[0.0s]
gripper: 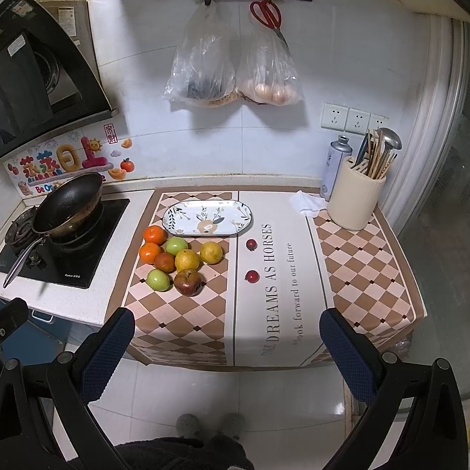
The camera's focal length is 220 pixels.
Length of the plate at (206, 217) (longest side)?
28.2 centimetres

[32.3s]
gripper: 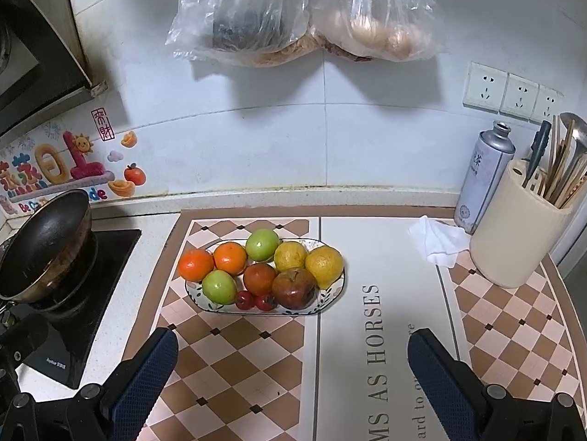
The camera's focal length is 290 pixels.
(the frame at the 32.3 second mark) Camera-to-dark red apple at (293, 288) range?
41.1 centimetres

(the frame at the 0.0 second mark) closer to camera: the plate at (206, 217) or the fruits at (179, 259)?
the fruits

